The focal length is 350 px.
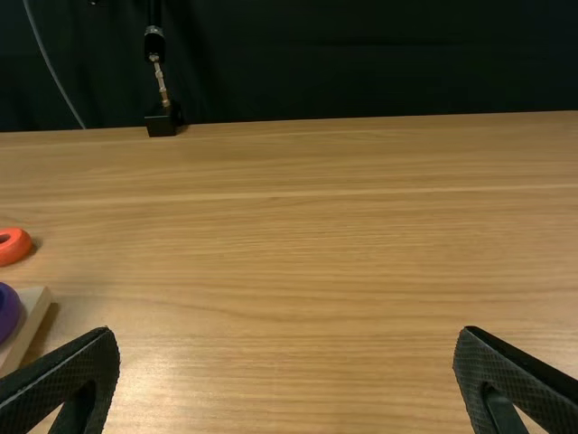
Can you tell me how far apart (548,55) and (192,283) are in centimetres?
70.2

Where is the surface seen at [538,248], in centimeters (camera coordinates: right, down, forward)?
(23.8, 2.7, 32.3)

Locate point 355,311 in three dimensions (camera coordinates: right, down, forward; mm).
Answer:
(57, 74, 278)

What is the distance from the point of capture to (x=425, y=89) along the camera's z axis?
0.65 metres

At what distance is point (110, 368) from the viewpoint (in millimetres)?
92

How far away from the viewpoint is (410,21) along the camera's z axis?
1.952 feet

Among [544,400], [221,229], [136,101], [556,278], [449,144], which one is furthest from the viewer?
[136,101]

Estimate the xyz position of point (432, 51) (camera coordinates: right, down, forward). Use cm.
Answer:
(26.5, -29.7, 61.7)

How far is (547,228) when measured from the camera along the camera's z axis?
34.4 centimetres

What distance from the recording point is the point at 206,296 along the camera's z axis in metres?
0.30

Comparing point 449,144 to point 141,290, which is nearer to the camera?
point 141,290

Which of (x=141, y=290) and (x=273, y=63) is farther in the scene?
(x=273, y=63)

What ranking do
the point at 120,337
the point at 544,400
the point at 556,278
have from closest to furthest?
the point at 544,400, the point at 120,337, the point at 556,278

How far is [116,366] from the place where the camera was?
0.317ft

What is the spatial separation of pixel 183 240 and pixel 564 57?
2.308 feet

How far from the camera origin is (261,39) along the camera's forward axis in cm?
63.4

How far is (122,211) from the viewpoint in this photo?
41.1 centimetres

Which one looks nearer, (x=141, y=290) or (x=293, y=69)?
(x=141, y=290)

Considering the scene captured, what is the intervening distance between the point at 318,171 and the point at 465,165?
191mm

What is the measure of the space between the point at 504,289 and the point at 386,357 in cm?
12.4

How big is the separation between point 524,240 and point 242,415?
0.982 feet

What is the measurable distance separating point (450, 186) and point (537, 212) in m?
0.09

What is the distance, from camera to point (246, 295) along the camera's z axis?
11.75 inches
